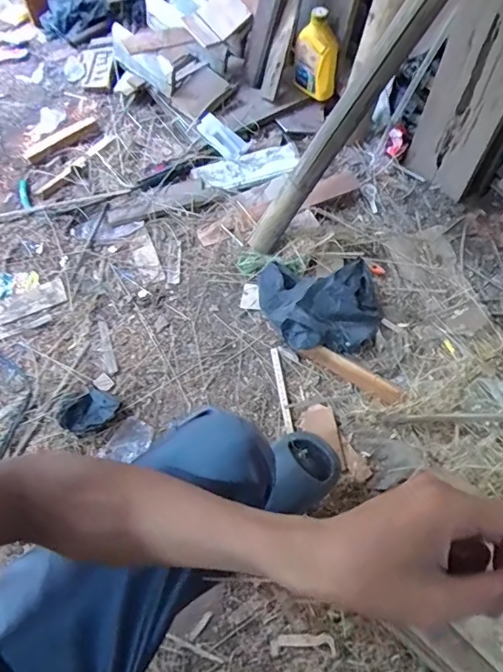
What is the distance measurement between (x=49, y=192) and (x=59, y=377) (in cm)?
53.7

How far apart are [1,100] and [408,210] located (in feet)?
3.765

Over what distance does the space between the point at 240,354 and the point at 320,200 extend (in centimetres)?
43.6

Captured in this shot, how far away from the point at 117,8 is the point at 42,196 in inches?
33.17

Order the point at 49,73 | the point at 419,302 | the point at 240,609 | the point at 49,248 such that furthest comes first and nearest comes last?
the point at 49,73, the point at 49,248, the point at 419,302, the point at 240,609

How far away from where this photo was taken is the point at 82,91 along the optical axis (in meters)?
1.396

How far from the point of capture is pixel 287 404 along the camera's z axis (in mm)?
883

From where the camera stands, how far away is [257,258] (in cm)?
103.6

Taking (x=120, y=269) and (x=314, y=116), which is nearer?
(x=120, y=269)

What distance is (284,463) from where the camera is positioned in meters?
0.730

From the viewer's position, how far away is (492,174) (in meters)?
1.103

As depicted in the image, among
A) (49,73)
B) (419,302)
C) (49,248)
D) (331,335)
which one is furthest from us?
(49,73)

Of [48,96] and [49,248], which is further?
[48,96]

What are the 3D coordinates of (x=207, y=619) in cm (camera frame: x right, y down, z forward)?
(-6.9, 44.5, 73.8)

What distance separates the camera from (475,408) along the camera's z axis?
823 millimetres

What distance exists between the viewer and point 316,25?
1.141 m

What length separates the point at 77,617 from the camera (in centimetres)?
38.4

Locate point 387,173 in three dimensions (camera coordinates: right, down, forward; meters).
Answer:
(0.339, -0.404, 1.170)

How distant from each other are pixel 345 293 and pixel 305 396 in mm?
222

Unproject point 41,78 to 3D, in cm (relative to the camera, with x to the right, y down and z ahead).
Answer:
(-62.1, -75.9, 138.8)

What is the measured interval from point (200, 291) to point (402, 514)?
826 millimetres

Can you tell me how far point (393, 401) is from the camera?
0.847m

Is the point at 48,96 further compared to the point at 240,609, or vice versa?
the point at 48,96
